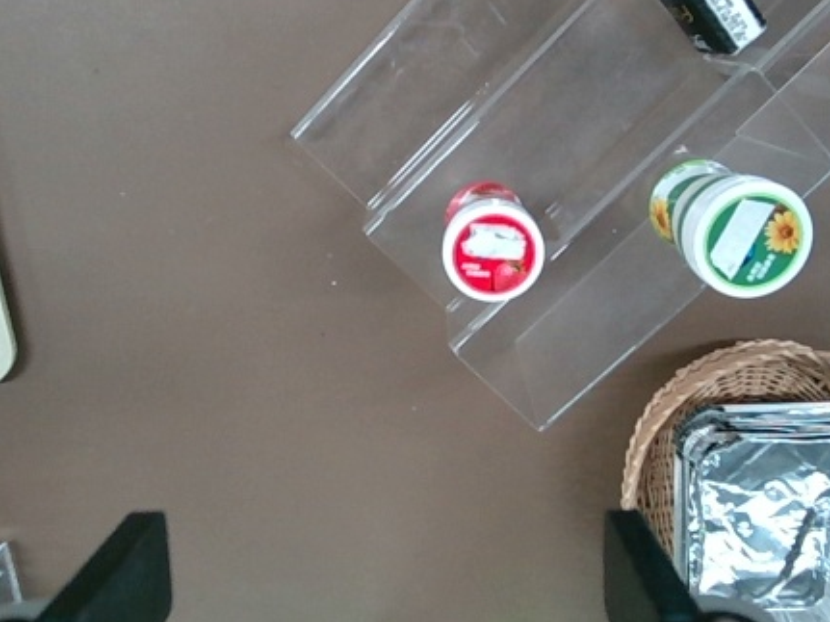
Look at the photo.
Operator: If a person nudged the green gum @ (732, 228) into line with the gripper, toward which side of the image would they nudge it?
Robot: left
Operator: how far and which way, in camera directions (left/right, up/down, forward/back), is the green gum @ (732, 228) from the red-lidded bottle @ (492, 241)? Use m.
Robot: right 0.103 m, then up 0.004 m, then back 0.067 m
